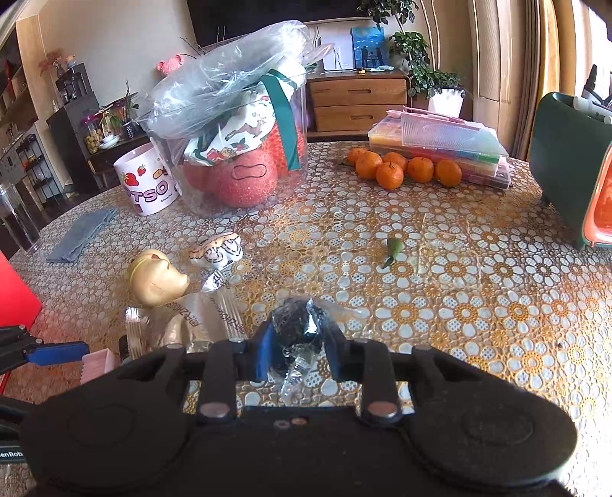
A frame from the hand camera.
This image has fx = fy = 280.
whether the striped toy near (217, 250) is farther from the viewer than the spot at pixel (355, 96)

nope

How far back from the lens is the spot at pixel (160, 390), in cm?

approx. 6.1 cm

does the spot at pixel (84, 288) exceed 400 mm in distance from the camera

nope

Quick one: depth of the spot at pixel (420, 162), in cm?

approx. 30.8 cm

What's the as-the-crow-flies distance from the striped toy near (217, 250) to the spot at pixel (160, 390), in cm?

approx. 18.6 cm

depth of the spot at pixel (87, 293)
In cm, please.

approx. 27.3 cm

